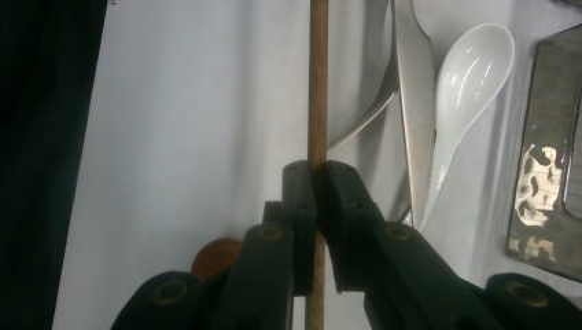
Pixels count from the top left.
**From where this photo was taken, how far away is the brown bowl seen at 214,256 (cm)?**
12.4 cm

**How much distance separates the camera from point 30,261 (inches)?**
6.4 in

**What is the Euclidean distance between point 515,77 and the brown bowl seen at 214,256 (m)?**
0.218 m

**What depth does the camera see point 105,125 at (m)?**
0.138 m

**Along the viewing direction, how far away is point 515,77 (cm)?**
19.8 cm

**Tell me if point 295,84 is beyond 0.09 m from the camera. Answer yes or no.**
Yes

